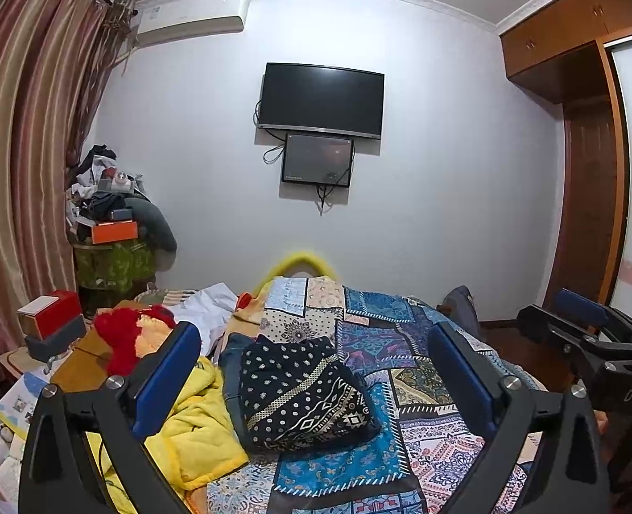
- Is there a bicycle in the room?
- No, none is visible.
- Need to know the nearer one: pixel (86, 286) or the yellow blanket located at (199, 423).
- The yellow blanket located at (199, 423).
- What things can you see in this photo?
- I can see a bed with a patchwork cover, folded dark patterned fabric, a yellow blanket, a red plush toy, wall-mounted screens, curtains, boxes, wooden cabinets and dark gripper arms.
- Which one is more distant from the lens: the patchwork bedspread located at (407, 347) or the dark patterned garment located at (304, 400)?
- The patchwork bedspread.
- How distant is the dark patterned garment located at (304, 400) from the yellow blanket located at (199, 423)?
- 20.3 cm.
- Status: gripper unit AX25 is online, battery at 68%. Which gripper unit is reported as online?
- Unit AX25.
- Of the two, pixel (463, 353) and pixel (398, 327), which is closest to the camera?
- Pixel (463, 353).
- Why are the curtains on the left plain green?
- They aren't plain green; they are striped in reddish-brown and beige tones.
